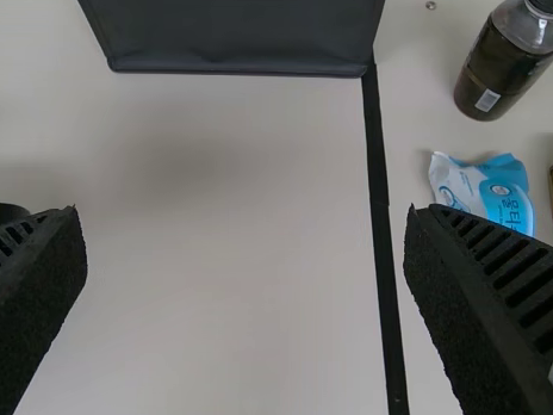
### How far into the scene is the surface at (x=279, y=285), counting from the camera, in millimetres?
About 445 millimetres

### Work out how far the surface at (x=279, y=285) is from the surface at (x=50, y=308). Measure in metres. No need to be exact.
About 0.35 metres

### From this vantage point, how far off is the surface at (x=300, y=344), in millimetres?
About 424 millimetres

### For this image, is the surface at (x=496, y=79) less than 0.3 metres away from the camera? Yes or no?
No

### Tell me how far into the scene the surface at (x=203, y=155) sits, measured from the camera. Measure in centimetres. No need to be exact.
About 50 centimetres

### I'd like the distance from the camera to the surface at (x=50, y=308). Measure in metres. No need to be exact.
About 0.10 metres

